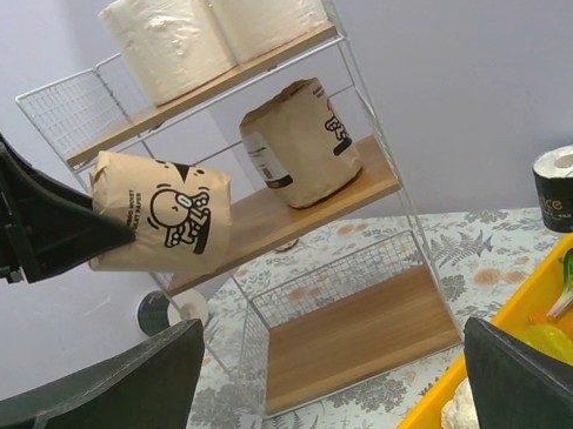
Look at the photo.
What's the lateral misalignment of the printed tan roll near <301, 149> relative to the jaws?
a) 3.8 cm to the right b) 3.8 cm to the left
b
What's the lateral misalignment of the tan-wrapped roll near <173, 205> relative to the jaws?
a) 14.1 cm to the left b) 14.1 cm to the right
a
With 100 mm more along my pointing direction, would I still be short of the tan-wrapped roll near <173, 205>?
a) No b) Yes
b
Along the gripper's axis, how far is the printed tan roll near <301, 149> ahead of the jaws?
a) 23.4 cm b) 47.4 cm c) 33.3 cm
c
